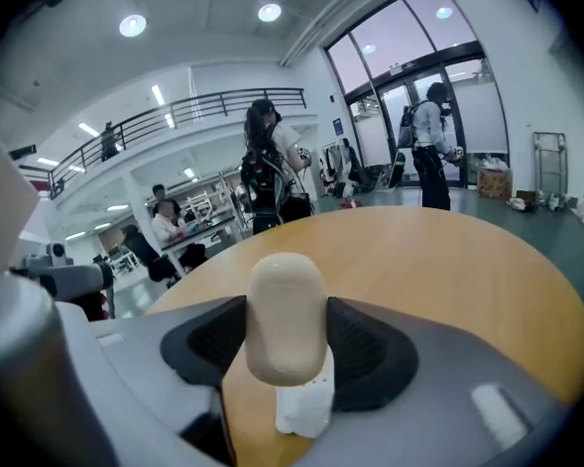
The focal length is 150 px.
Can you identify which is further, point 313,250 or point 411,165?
point 411,165

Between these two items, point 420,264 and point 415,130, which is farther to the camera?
point 415,130

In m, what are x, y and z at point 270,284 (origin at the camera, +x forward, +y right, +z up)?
(0.090, -0.013, -0.031)

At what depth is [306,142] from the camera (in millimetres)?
3642

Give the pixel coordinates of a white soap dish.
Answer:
(305, 405)

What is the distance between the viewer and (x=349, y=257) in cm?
33.7

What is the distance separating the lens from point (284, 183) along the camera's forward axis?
31.45 inches

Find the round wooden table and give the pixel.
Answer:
[438, 264]

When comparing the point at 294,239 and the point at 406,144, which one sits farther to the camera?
the point at 406,144

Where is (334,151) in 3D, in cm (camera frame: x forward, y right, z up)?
(308.1, 98.4, 187.6)

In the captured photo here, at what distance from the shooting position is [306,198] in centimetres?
86.5

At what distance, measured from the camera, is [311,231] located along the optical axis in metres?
0.537

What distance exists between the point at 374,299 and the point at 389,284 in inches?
1.70

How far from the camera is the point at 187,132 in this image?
2097 mm

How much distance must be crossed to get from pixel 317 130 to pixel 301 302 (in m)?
4.329

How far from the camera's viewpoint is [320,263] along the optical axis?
356 millimetres

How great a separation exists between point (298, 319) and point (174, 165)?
14.709 feet

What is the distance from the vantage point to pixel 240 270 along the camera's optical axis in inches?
17.84

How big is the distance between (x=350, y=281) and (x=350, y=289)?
0.065 feet
